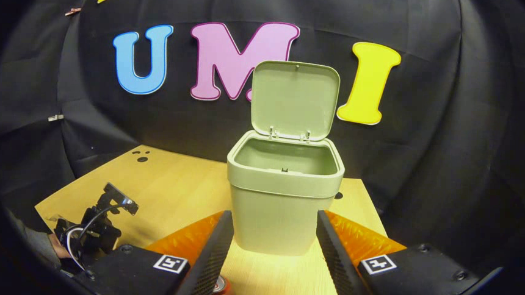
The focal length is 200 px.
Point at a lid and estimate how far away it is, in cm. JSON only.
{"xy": [295, 86], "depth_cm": 42.3}
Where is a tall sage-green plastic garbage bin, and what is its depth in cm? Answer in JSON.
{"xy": [284, 164], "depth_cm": 51.9}
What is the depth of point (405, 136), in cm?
61.4
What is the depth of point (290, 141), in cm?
46.4
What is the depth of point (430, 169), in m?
0.56
